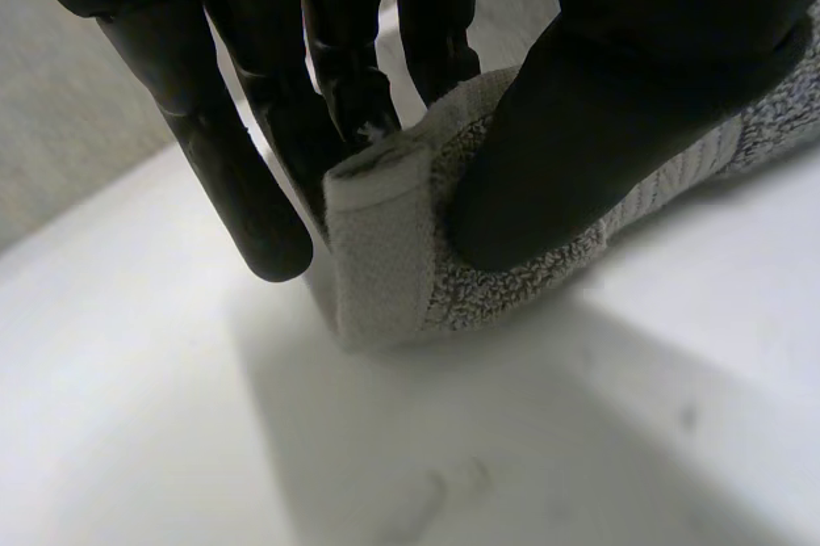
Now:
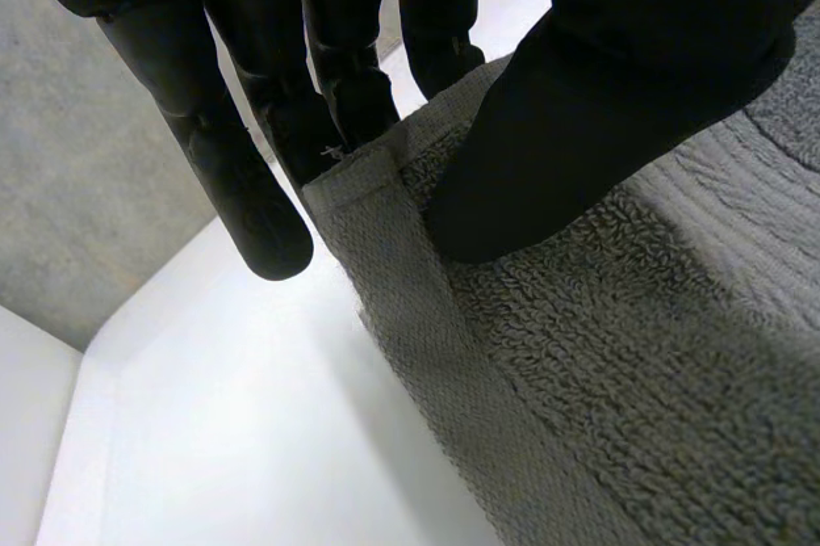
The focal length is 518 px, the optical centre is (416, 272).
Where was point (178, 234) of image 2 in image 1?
[86, 183]
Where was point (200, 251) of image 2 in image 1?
[104, 198]
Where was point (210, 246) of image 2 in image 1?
[115, 194]
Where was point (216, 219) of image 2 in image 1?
[128, 175]
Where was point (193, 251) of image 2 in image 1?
[98, 199]
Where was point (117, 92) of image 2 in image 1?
[42, 33]
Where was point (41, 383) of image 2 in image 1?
out of view
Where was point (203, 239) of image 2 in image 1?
[110, 190]
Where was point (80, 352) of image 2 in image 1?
out of view
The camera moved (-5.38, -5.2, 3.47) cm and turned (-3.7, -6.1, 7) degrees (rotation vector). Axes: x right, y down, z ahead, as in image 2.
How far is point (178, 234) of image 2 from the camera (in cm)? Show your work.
In image 1: (86, 183)
Lens distortion: small
Corrected for the turn = (86, 183) rotated by (3.7, 6.1, -7) degrees = (146, 190)
Shift in y = 190 - 234 = -44 px
Pixels from centre = 190 - 272 = -82 px
Depth = (focal length * move down - pixels from centre * move ahead) / shift = (518 * (-5.2) - (-82) * 3.47) / (-44) = (-2693.6 - (-284.54)) / (-44) = -2409.06 / (-44) = 54.8 cm
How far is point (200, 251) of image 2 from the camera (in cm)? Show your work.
In image 1: (104, 198)
Lens distortion: small
Corrected for the turn = (104, 198) rotated by (3.7, 6.1, -7) degrees = (164, 202)
Shift in y = 202 - 251 = -49 px
Pixels from centre = 202 - 272 = -70 px
Depth = (focal length * move down - pixels from centre * move ahead) / shift = (518 * (-5.2) - (-70) * 3.47) / (-49) = (-2693.6 - (-242.9)) / (-49) = -2450.7 / (-49) = 50.0 cm
